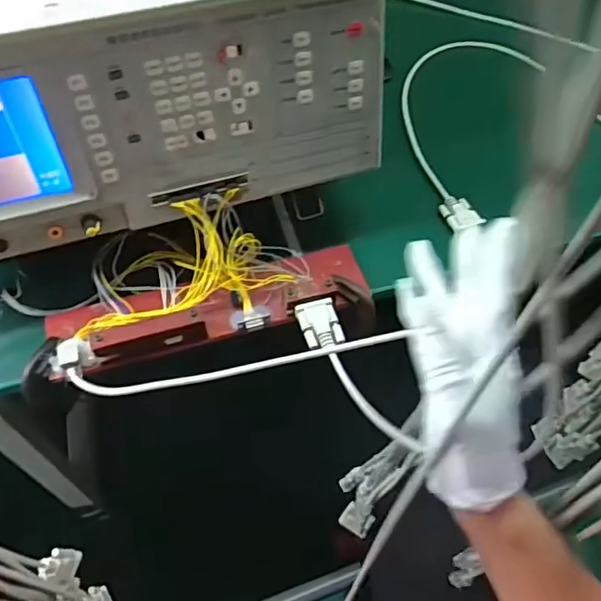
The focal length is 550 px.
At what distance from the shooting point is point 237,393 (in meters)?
0.85

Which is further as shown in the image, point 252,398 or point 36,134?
point 252,398

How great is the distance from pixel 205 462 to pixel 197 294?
479 millimetres

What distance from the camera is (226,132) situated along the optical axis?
1.475 feet

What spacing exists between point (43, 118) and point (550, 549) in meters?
0.44

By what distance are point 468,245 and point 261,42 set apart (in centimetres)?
22.0

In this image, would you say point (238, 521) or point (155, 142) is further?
point (238, 521)

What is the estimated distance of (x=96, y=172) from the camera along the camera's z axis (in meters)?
0.43

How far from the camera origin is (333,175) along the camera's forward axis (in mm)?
508

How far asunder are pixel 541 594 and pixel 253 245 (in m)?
0.36

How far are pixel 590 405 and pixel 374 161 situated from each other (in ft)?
1.30

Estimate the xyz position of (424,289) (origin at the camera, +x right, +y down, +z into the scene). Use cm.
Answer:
(8.2, -0.7, 36.6)

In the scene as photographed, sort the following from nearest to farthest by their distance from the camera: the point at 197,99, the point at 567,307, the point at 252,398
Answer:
the point at 197,99
the point at 567,307
the point at 252,398

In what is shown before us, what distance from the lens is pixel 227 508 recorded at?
86.5 cm

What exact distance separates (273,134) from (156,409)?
586 mm

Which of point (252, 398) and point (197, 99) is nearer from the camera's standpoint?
point (197, 99)

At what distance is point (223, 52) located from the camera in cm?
41.1

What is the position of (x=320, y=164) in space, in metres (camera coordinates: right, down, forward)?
(0.018, -0.123, 0.496)

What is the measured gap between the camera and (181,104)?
1.400 ft

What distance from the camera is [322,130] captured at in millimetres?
475

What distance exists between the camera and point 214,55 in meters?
0.41

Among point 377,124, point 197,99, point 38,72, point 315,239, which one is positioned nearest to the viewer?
point 38,72

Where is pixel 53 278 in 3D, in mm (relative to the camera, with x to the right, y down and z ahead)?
(-238, -21, 531)
